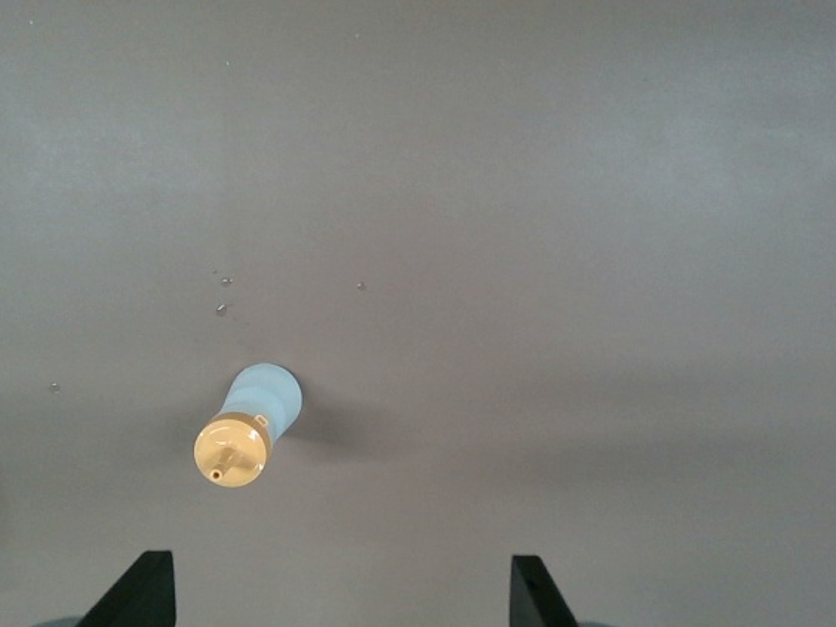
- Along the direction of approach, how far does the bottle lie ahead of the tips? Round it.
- I'd say 0.29m.
